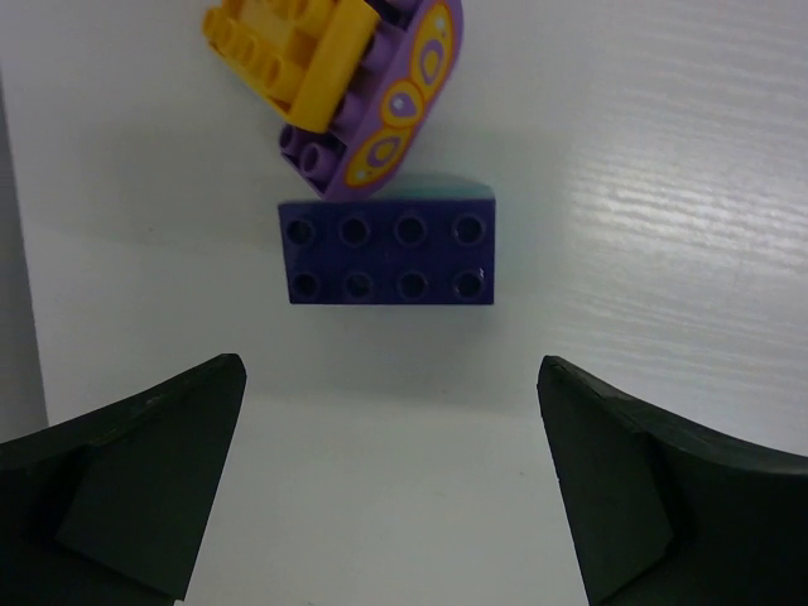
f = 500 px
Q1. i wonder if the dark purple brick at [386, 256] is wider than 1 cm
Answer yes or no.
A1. yes

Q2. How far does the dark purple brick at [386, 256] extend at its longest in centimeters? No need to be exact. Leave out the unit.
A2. 6

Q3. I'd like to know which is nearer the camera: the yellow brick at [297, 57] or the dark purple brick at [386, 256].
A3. yellow brick

